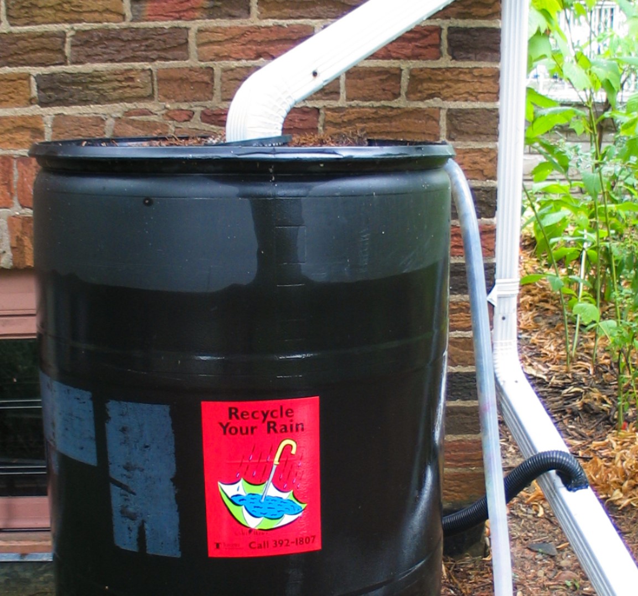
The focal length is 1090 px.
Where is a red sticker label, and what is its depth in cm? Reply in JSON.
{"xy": [262, 477], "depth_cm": 139.9}
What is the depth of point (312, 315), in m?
1.40
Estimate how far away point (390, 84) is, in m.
1.99
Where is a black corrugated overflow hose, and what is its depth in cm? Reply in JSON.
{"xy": [518, 485], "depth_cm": 180.4}
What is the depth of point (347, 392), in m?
1.42
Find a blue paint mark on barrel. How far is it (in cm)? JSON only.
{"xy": [142, 477], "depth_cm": 143.0}
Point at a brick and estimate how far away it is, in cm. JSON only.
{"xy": [94, 87], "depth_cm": 198.7}
